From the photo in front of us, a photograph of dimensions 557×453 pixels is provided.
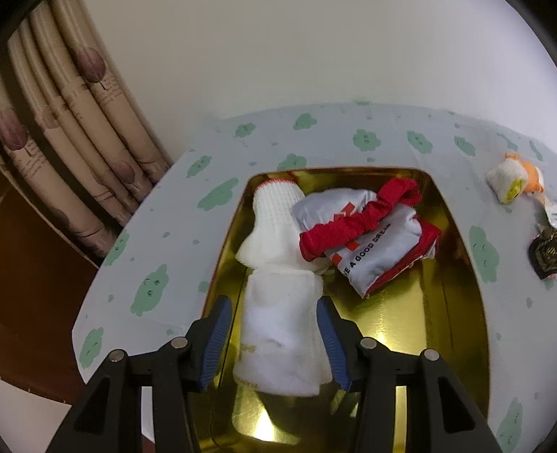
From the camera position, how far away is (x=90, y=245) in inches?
17.51

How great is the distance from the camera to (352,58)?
0.334 m

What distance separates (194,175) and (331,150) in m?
0.229

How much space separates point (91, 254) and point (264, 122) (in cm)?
58.0

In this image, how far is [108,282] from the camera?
23.1 cm

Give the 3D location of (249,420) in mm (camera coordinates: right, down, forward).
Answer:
(-20, 137, 112)

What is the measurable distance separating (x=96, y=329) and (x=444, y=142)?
1.906 feet

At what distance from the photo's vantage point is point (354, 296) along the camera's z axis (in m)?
0.163

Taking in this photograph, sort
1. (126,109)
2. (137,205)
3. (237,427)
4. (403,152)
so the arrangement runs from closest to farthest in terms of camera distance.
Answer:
(237,427)
(403,152)
(126,109)
(137,205)

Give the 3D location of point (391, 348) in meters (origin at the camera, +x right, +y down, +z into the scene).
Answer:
(0.085, 0.088, 0.129)

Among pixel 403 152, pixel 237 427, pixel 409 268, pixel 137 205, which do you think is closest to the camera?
pixel 237 427

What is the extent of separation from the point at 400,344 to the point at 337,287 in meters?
0.071

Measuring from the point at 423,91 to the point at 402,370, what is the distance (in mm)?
512

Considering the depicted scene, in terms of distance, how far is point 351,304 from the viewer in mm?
160

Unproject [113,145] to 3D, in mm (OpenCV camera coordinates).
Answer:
(-476, -245, 482)

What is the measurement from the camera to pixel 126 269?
0.238m

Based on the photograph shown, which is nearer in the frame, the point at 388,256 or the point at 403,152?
the point at 388,256

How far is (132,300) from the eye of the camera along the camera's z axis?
0.203 metres

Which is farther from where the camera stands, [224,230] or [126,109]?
[126,109]

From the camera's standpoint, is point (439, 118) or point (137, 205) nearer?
point (439, 118)

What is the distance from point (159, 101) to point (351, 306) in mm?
673

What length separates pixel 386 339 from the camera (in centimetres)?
13.5

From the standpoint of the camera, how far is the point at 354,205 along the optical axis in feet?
0.543
